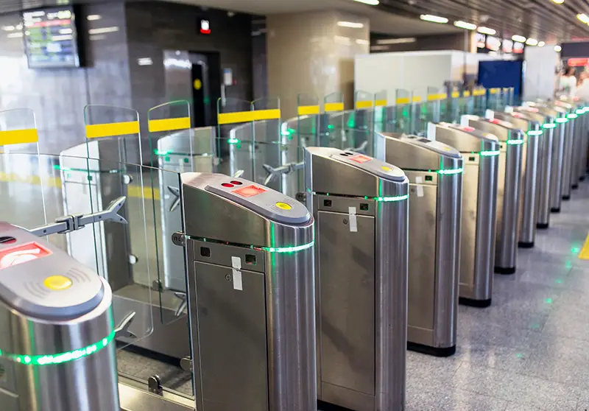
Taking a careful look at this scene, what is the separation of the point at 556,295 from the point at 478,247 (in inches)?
30.0

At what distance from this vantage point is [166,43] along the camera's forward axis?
8.57 meters

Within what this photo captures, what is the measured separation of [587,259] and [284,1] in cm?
578

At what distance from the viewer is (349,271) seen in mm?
2498

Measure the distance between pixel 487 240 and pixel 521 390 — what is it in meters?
1.13

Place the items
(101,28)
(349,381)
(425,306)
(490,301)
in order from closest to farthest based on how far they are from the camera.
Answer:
1. (349,381)
2. (425,306)
3. (490,301)
4. (101,28)

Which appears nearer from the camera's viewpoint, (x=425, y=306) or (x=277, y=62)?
(x=425, y=306)

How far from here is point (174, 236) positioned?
6.45 ft

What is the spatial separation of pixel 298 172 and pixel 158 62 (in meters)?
5.94

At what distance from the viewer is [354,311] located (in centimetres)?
252

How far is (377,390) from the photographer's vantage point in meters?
2.52

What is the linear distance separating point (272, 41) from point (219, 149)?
6904mm

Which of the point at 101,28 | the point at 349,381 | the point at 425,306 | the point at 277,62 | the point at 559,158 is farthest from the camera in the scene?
the point at 277,62

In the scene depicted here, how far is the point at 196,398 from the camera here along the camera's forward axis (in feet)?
6.95

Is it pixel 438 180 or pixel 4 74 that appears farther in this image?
pixel 4 74

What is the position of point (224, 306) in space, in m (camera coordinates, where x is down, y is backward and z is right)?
(0.33, -1.93, -0.23)

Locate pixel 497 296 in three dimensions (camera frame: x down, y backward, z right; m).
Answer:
(0.61, -3.97, 1.37)

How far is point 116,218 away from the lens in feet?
8.14

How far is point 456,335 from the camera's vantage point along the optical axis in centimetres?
329

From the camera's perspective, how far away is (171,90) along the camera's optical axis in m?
8.78

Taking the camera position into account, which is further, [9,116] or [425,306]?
[9,116]

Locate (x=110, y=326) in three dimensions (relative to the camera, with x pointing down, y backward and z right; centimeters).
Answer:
(25, -122, -38)

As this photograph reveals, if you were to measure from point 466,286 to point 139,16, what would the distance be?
20.3 feet
